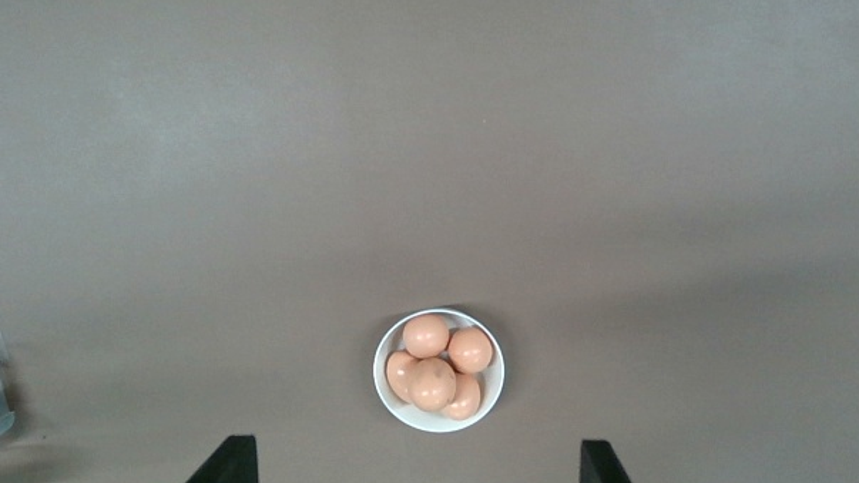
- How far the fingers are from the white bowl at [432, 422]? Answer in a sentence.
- The Euclidean distance from the gripper fingertips to the white bowl is 14.3 inches.
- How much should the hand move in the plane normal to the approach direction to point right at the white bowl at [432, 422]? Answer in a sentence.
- To center the white bowl at [432, 422] on the tool axis, the gripper moves 0.4 inches to the left and 5.5 inches down.
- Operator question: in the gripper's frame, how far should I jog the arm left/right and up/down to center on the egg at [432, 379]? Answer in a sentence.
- The in-plane displacement from the gripper axis to the egg at [432, 379] amounts to 0.4 inches to the left and 3.3 inches down.
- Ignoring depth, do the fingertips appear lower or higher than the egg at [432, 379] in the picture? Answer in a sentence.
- In the picture, the fingertips appear lower than the egg at [432, 379].
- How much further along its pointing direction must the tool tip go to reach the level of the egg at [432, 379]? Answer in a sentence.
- Along the tool axis, the egg at [432, 379] sits beyond the tool tip by 11.5 inches.
